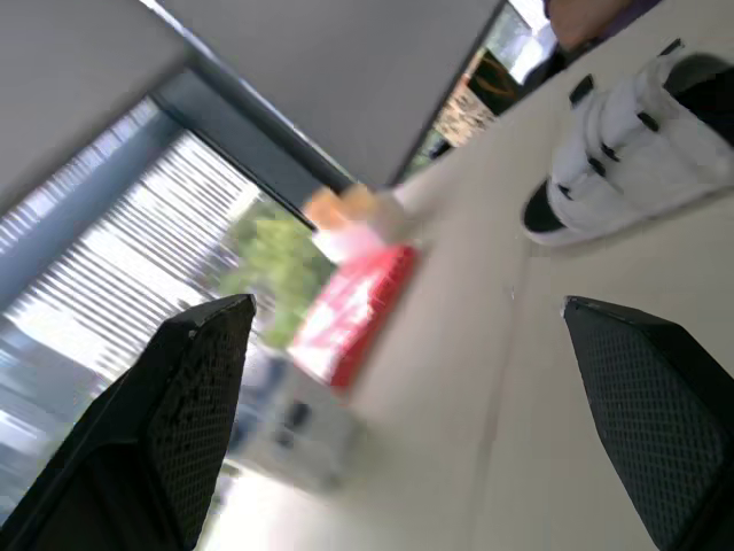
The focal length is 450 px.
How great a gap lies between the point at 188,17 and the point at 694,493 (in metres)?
0.987

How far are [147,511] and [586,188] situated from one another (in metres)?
0.297

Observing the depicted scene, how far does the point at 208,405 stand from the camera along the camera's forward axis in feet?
0.241

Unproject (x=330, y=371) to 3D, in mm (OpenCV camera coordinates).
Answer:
(-39, 104, 497)

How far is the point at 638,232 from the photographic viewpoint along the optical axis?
0.289m

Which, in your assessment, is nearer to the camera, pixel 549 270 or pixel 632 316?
pixel 632 316

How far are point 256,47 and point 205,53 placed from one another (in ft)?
0.305

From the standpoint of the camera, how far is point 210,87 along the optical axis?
0.865 m

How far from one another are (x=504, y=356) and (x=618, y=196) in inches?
5.07

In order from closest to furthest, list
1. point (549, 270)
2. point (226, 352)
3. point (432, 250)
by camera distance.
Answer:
point (226, 352) → point (549, 270) → point (432, 250)

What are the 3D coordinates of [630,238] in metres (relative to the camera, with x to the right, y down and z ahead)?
(0.171, -0.025, 0.291)

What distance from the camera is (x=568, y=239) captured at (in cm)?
32.4

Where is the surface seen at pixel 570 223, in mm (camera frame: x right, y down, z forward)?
(141, -37, 312)

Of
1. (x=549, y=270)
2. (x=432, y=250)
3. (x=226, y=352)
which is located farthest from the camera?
(x=432, y=250)

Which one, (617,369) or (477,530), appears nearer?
(617,369)

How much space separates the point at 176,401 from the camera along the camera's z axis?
6.3cm

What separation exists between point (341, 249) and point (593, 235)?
0.375 m

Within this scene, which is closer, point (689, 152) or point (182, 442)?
point (182, 442)

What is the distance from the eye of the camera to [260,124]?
0.861 metres

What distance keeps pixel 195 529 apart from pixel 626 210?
0.951ft

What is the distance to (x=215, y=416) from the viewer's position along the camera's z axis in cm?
7.6

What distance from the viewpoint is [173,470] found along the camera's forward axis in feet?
0.205

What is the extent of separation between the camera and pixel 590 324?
0.299 ft
